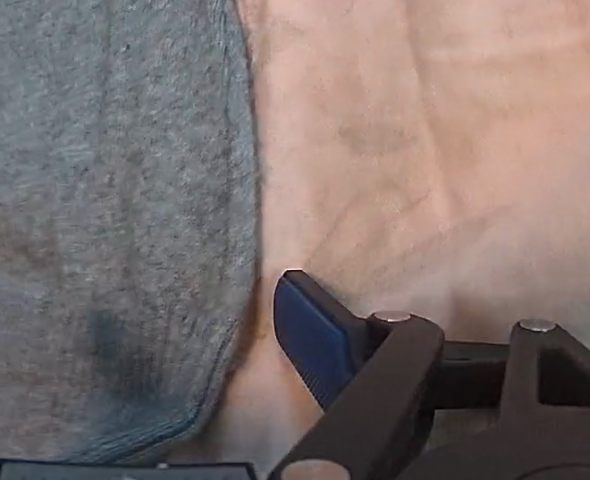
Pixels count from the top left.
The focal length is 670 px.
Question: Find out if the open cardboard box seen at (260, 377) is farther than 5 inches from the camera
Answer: not in frame

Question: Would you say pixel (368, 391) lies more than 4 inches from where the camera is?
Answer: no

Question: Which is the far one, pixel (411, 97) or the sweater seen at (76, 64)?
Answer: the sweater seen at (76, 64)

